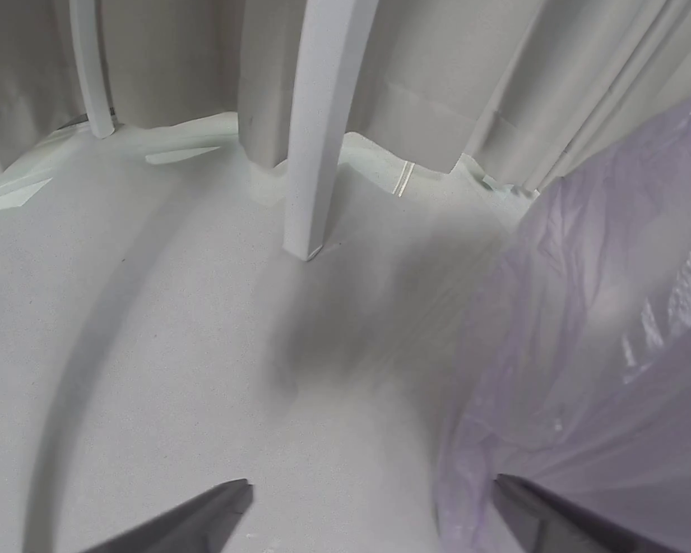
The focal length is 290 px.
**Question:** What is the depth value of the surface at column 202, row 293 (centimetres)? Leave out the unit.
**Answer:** 22.0

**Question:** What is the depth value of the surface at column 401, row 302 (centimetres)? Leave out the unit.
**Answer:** 25.4

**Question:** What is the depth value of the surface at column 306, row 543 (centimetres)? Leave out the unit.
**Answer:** 12.7

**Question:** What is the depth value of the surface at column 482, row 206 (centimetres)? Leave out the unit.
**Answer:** 40.2

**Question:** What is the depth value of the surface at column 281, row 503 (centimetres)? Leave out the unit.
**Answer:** 14.0

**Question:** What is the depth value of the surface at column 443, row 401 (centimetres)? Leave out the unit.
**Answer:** 20.2

